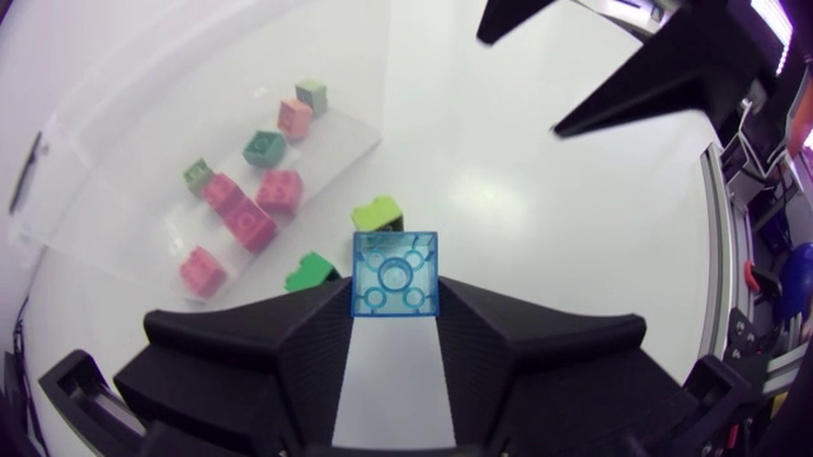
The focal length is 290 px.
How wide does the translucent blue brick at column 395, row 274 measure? 3 cm
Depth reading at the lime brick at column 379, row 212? 20 cm
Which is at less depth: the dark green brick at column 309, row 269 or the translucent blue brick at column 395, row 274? the translucent blue brick
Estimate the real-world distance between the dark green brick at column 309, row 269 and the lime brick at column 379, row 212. 6 cm
